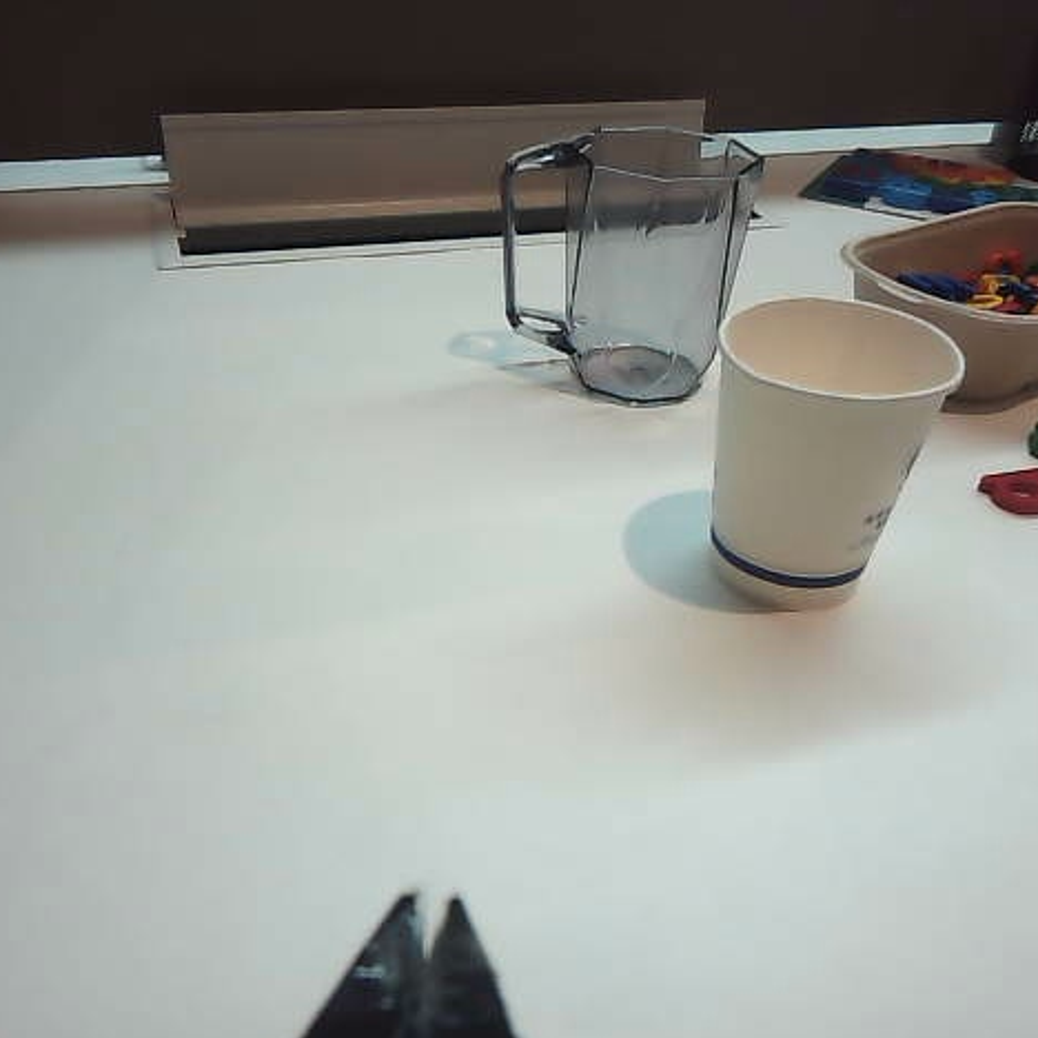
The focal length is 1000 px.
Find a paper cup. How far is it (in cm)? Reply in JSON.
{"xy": [784, 515], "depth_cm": 31.4}
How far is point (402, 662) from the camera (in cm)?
30.9
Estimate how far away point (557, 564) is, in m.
0.353
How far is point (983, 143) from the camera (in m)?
0.855
